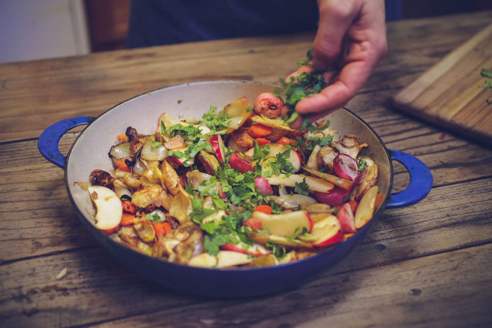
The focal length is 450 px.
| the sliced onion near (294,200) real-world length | 3.8 cm |
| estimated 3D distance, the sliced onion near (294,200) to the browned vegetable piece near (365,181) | 7.0 cm |
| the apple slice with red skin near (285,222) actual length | 5.2 cm |
